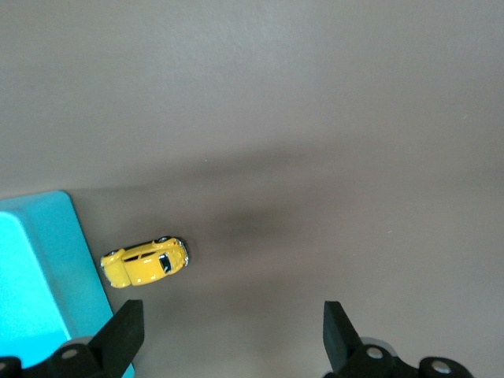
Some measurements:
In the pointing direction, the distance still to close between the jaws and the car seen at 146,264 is 21 centimetres.
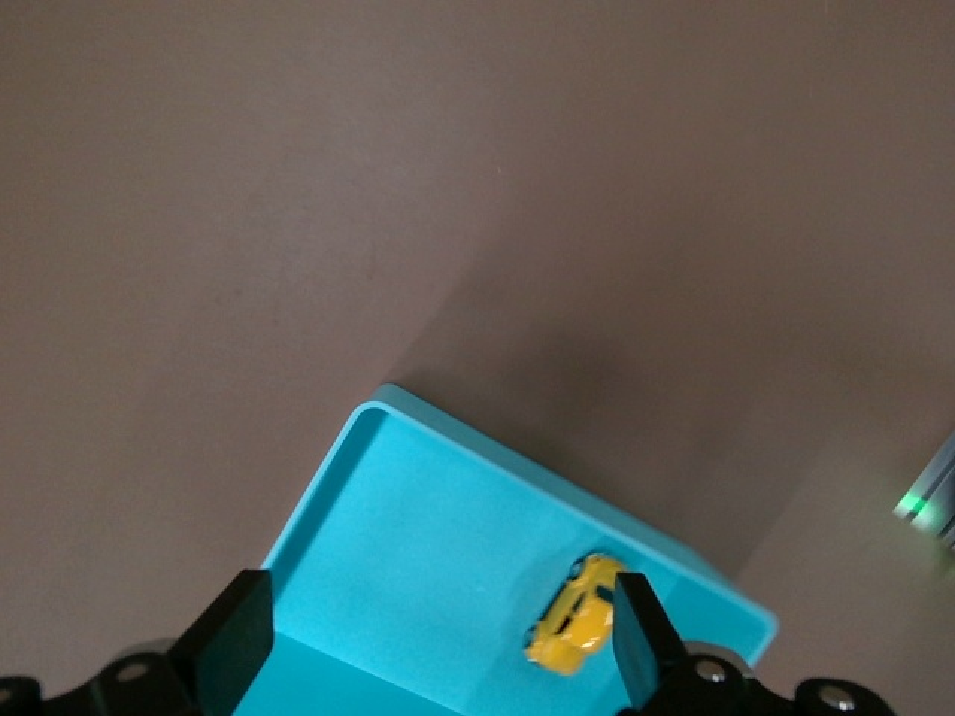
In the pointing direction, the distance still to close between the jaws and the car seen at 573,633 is 25 centimetres.
